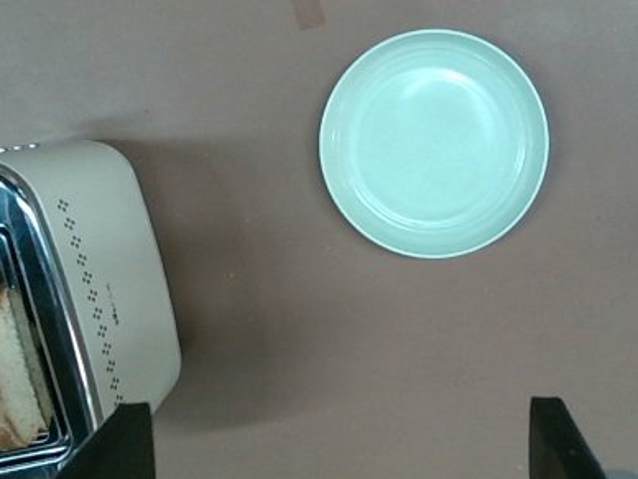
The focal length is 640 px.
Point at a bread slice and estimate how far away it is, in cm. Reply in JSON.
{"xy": [12, 405], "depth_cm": 38.6}
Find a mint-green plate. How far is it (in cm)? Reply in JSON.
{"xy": [433, 148], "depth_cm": 57.3}
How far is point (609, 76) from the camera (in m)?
0.572
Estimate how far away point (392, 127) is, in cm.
57.0
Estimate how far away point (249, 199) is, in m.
0.586
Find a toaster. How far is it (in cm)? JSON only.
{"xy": [41, 219], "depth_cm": 41.3}
